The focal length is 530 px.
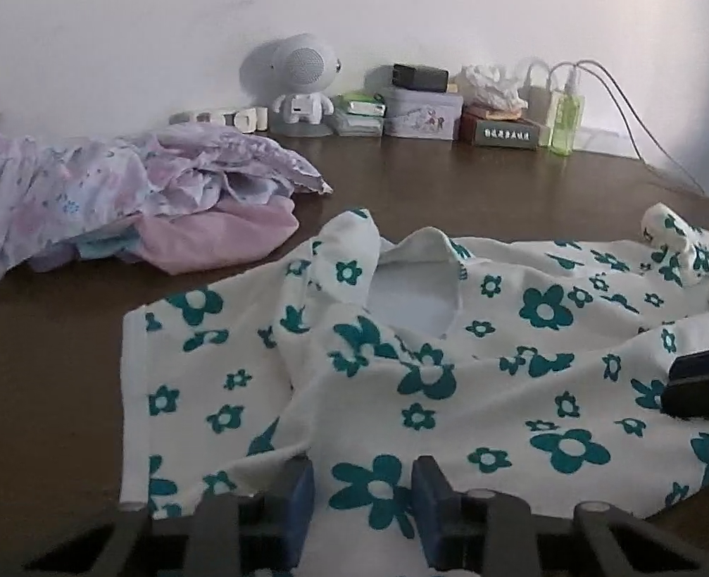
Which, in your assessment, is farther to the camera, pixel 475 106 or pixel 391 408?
pixel 475 106

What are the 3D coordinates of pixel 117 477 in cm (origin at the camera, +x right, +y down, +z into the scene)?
(-8.5, 6.5, 16.4)

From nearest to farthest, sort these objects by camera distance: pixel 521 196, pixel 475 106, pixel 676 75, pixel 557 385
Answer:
pixel 557 385 → pixel 521 196 → pixel 475 106 → pixel 676 75

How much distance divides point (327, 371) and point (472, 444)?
0.056 meters

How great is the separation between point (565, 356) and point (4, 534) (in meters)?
0.241

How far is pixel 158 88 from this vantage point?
62.9 centimetres

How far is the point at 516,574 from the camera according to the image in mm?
67

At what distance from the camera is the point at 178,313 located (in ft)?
0.760

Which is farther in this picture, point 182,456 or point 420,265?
point 420,265

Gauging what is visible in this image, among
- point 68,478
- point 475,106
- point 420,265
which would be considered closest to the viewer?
point 68,478

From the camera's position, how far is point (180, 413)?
18.8 centimetres

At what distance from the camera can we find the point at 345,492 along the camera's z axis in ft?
0.460

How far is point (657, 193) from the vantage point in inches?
22.78

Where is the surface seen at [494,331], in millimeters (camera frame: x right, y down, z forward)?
(70, 21, 254)

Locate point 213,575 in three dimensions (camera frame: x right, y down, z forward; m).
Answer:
(-0.021, 0.042, 0.066)

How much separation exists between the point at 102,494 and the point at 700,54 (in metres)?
1.077

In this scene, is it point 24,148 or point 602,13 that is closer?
point 24,148

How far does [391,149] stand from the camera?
0.600 meters

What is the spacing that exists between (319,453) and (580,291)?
19.3cm

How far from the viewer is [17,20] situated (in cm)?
52.1

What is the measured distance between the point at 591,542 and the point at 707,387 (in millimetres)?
157

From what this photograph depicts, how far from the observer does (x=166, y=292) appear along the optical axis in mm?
278

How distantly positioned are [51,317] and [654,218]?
422 mm
